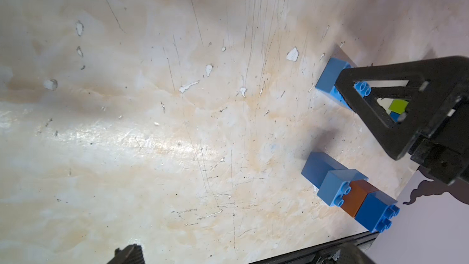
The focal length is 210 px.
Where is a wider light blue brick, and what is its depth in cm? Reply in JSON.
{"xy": [335, 188], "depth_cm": 22.7}
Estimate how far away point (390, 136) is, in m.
0.150
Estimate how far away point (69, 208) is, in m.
0.142
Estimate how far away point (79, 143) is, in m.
0.128
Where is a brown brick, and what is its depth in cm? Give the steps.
Position in the image: (361, 186)
Endpoints: (343, 210), (367, 182)
Size in the image = √((367 − 343)² + (210 − 182)²) = 37 px
Actual size ≈ 3.9 cm
Depth = focal length × actual size ÷ size in the image = 210 × 3.9 ÷ 37 = 22.1 cm
